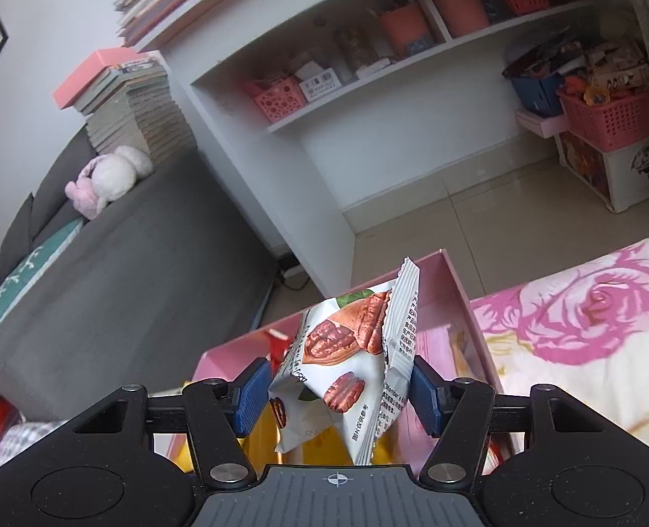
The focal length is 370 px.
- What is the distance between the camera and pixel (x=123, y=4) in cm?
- About 45.3 centimeters.
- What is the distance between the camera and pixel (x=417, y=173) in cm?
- About 107.0 centimeters.
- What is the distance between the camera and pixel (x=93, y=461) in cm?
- About 5.2 centimeters.
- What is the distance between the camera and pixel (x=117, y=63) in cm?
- About 71.8 centimeters.
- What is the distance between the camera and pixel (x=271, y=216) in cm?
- About 74.3 centimeters.
